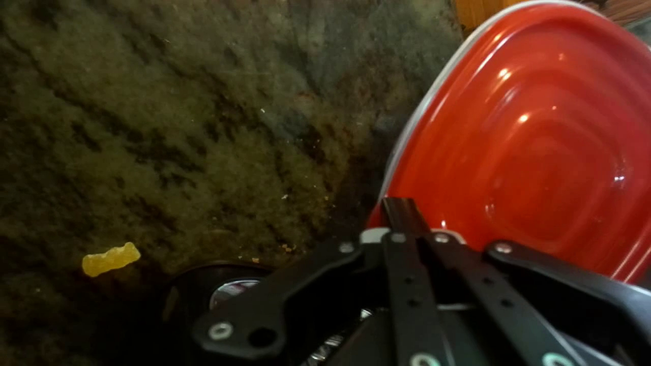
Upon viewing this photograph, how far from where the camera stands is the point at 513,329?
77 mm

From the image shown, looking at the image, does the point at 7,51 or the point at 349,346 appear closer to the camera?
the point at 349,346

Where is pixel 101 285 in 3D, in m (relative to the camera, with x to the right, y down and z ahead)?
(-0.134, 0.060, 0.221)

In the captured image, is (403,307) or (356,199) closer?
(403,307)

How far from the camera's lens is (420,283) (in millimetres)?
96

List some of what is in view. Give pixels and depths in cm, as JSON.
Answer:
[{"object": "red lid", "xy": [538, 153], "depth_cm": 18.1}]

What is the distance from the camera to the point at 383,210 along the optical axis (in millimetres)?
156

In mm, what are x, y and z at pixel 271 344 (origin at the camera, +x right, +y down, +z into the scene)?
(-13, 37, 86)

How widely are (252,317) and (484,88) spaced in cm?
13.5

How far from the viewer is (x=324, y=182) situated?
0.818 feet

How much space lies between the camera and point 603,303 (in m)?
0.095

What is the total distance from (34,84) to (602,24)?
270 millimetres

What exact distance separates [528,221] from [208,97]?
185 millimetres

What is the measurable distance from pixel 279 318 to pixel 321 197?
6.38 inches

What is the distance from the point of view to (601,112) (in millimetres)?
179

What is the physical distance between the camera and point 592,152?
0.604ft

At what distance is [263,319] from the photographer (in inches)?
3.51

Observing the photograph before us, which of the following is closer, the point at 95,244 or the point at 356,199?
the point at 95,244
